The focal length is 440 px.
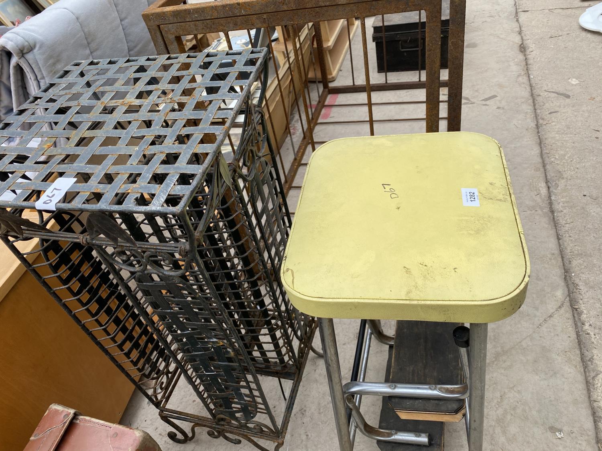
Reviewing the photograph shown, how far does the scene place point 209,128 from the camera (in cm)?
87

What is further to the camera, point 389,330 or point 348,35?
point 348,35

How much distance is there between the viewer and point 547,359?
168 cm

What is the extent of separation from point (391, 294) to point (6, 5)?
11.7ft

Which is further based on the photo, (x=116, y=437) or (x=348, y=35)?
(x=348, y=35)

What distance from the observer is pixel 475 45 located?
375 cm

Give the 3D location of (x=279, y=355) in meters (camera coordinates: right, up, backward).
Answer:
(-0.07, -0.45, -1.50)

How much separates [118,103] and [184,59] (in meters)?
0.22

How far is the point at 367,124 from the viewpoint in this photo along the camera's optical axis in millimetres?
3061

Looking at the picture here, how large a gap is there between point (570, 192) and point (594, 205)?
139 mm

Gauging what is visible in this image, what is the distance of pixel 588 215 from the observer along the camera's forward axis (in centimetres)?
216

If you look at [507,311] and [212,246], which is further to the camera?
[212,246]

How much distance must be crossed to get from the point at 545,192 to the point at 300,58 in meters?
1.86

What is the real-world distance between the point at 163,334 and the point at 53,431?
38cm

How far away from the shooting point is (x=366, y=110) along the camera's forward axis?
3.17 meters

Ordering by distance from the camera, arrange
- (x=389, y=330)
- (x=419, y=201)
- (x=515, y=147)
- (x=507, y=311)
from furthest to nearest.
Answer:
(x=515, y=147), (x=389, y=330), (x=419, y=201), (x=507, y=311)

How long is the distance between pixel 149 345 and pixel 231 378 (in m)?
0.45

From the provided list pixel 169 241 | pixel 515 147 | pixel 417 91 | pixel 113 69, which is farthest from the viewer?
pixel 417 91

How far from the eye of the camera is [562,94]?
298 centimetres

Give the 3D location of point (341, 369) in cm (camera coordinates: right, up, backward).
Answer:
(17, -60, -182)

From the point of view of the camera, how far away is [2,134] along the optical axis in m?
1.01

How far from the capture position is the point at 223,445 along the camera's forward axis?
1646 millimetres

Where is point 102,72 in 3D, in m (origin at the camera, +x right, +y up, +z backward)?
(-0.79, 0.60, -1.73)
